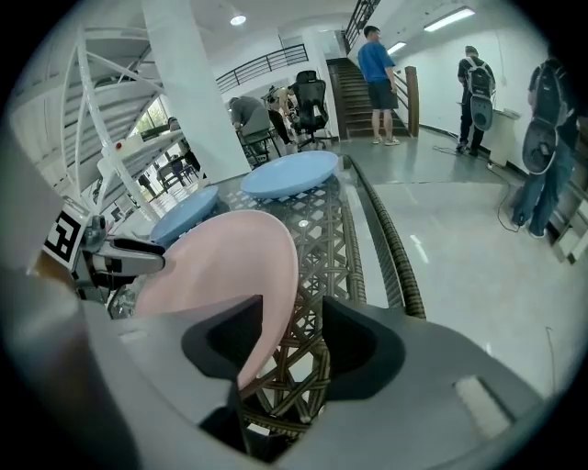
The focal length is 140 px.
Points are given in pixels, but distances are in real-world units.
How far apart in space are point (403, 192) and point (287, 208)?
3.076 ft

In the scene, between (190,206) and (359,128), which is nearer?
(190,206)

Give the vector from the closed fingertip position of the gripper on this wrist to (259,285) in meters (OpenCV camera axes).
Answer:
(-0.029, 0.002, 0.023)

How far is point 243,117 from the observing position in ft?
4.630

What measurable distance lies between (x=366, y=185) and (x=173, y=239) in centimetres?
44.2

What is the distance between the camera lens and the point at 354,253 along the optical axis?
15.4 cm

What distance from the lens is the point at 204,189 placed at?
423 millimetres

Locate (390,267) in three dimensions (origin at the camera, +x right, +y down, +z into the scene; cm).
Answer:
(10.1, 4.1, 12.9)

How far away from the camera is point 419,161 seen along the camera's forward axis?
107.8 cm

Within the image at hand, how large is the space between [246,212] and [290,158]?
0.325m

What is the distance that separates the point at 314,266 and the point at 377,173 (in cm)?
125.6

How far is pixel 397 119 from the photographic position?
74.91 inches

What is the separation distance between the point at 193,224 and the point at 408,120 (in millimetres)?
3343

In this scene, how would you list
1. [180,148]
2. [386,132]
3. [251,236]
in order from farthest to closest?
[180,148], [386,132], [251,236]

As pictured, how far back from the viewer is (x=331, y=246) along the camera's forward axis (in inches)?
6.88

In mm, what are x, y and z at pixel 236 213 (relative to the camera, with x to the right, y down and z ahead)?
(-75, -20, 167)

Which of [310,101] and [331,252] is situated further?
[310,101]

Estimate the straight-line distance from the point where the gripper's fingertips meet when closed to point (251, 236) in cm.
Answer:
8.1

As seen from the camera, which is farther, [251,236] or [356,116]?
[356,116]

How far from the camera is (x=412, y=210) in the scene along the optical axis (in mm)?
668

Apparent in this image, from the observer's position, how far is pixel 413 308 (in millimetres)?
86

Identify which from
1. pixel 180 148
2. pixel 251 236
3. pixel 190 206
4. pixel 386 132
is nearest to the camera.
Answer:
pixel 251 236

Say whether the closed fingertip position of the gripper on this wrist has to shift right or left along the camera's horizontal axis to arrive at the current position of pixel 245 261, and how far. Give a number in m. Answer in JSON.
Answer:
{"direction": "left", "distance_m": 0.049}

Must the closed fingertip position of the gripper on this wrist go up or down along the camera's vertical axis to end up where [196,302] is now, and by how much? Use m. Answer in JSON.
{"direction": "down", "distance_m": 0.035}

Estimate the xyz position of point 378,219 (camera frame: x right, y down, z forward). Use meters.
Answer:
(0.113, -0.013, 0.173)

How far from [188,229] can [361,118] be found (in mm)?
3219

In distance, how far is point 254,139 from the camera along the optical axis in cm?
161.6
